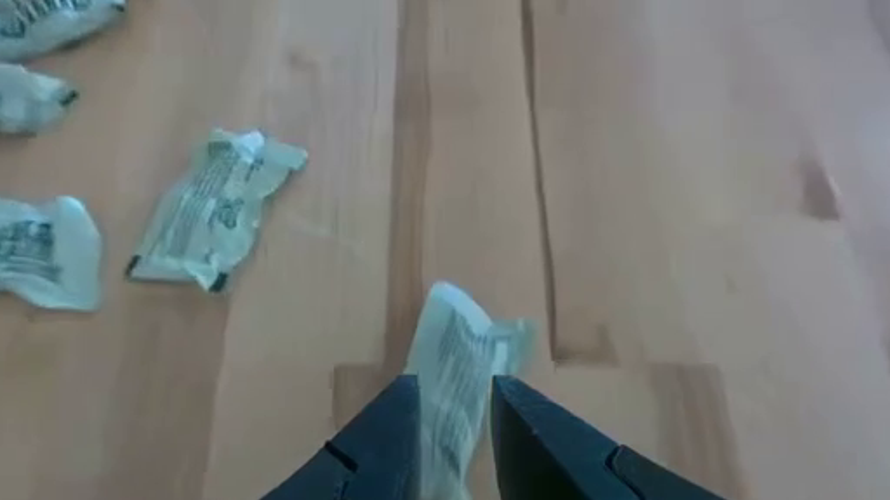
[INFO] hand lateral shift for the paper @ 202,228: Left: 71 mm
[INFO] fingers to the paper @ 202,228 forward along the approach axis: 63 mm
